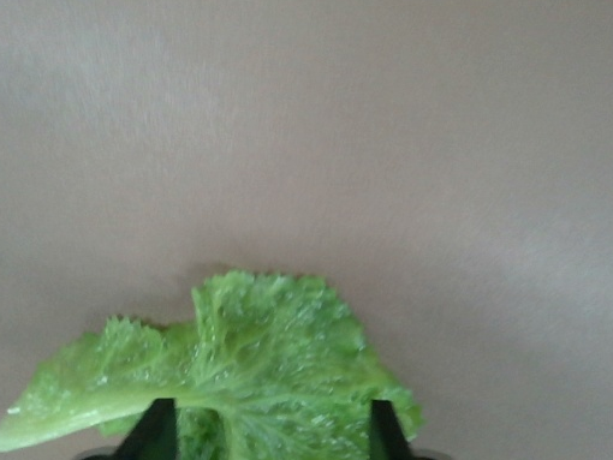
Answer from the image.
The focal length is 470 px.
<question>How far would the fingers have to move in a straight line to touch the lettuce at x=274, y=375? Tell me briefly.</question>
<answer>Something like 0.033 m.</answer>
